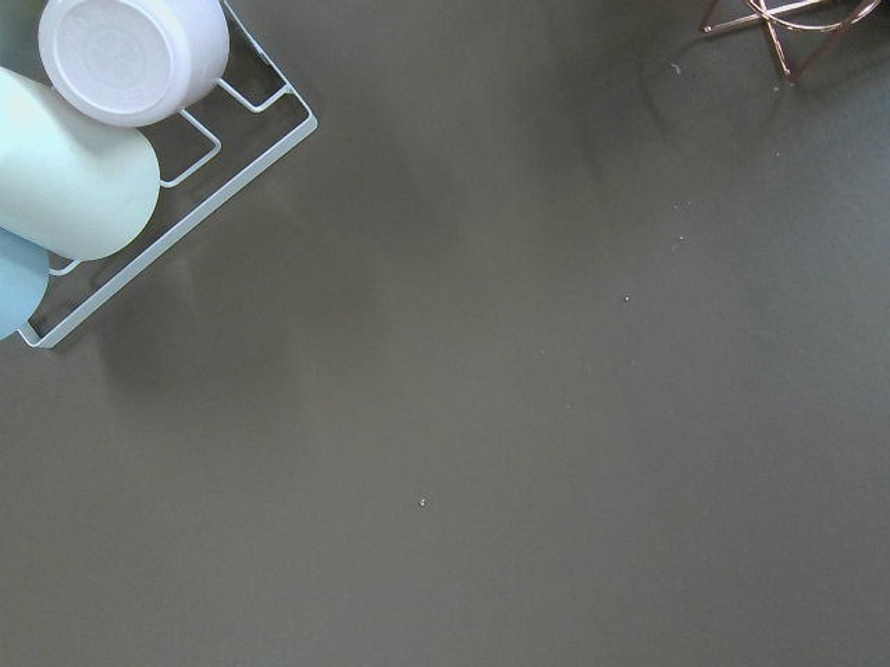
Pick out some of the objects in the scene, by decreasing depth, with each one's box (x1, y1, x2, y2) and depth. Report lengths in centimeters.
- light blue cup: [0, 228, 49, 339], 31.3 cm
- white cup: [0, 68, 160, 260], 28.3 cm
- white cup: [39, 0, 229, 126], 25.9 cm

